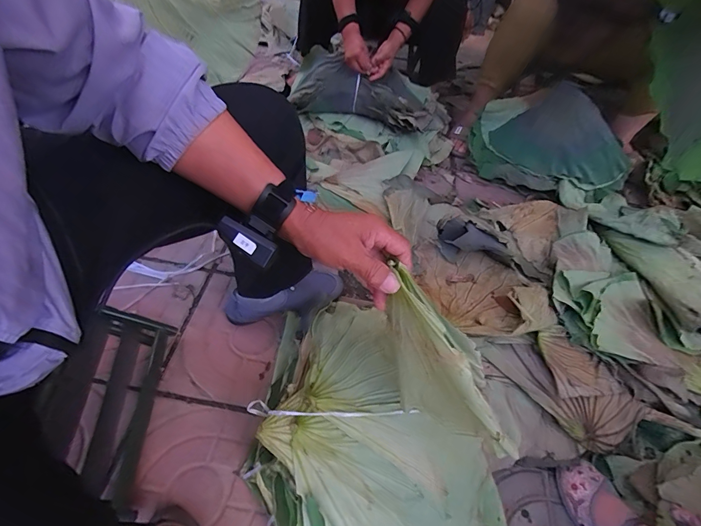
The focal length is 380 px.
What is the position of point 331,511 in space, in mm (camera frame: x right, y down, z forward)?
(-27, 350, 534)

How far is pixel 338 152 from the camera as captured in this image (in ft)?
4.218

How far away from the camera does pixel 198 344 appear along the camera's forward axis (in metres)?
0.813

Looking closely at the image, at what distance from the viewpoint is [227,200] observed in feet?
1.360

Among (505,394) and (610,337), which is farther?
(610,337)

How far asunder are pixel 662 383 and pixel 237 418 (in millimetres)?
872

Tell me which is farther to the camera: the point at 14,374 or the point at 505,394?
the point at 505,394

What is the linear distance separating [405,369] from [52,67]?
1.550 ft

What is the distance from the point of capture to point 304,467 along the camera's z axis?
55.0 centimetres

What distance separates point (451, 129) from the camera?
57.19 inches

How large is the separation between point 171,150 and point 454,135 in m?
1.240

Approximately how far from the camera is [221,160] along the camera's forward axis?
1.284 ft

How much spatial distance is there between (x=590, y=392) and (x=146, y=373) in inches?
34.71

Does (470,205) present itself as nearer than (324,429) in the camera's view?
No

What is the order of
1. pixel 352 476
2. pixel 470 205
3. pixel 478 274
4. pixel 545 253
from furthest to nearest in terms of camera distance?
1. pixel 470 205
2. pixel 545 253
3. pixel 478 274
4. pixel 352 476

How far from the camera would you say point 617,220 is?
105.4 cm

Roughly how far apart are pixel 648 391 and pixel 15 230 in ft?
3.475

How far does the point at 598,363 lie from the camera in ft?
2.706

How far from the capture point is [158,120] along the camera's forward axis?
363 mm

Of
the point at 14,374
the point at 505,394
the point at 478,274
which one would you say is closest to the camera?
the point at 14,374

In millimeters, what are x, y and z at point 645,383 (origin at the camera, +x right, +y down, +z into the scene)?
(627, 255, 803)

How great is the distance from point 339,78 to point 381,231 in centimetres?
112.5

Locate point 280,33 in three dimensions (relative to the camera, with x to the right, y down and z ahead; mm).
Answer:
(-352, -1152, 1895)
